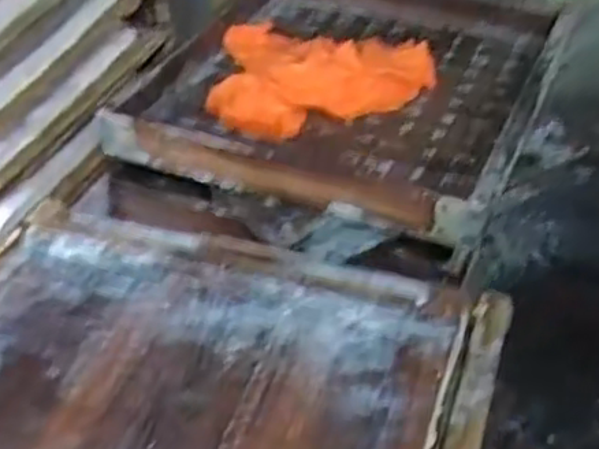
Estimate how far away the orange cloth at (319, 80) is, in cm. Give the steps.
Edges: (221, 45), (436, 72)
Real size ≈ 33.1 cm
Size in the image = √((436 - 221)² + (72 - 45)²) = 217 px
Focal length ≈ 800 px
Depth = focal length × real size / size in the image = 800 × 33.1 / 217 = 122.0 cm
